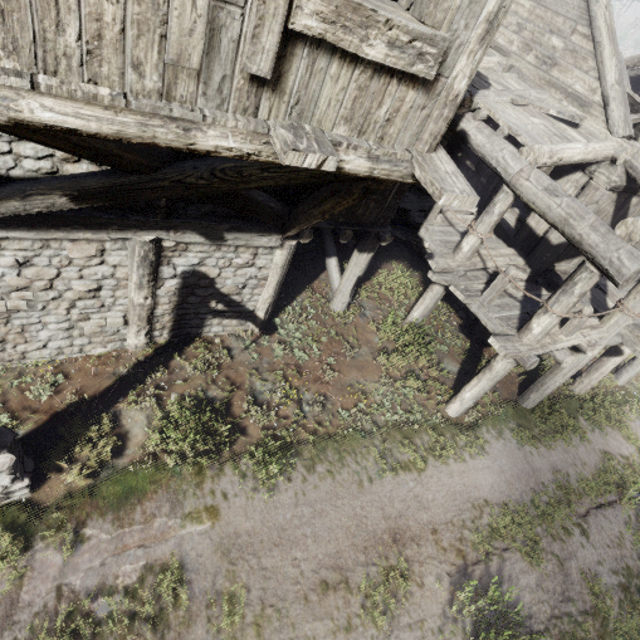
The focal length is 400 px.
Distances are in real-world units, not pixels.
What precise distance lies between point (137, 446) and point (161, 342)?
216 cm

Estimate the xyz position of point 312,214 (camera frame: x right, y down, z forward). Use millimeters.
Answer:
(-108, -1576, 5991)

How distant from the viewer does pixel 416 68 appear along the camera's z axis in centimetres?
330

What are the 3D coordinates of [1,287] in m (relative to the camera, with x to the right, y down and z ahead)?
(-4.66, -0.48, 5.98)

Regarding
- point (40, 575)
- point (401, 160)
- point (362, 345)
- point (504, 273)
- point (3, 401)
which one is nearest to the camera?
point (401, 160)

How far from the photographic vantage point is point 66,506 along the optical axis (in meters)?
6.13

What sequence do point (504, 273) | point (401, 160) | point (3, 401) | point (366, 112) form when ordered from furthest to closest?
point (504, 273)
point (3, 401)
point (401, 160)
point (366, 112)

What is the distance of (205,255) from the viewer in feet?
22.9

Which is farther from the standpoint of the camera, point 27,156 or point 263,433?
point 263,433

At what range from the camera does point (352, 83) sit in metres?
3.32

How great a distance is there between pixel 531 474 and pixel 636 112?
911cm

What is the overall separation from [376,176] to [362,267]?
522 cm

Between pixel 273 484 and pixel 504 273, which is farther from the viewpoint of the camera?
pixel 504 273

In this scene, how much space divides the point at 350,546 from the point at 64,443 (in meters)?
4.93

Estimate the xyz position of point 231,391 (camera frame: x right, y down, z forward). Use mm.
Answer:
(-1750, 1428, 8071)

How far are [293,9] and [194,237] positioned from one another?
4.25 meters

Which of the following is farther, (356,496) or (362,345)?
(362,345)

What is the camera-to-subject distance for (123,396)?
7397 millimetres

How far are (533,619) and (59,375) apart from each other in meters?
9.29

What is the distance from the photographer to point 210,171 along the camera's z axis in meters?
4.28

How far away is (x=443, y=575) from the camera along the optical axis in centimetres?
688

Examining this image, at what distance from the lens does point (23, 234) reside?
542 cm

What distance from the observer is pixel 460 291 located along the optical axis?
858 centimetres
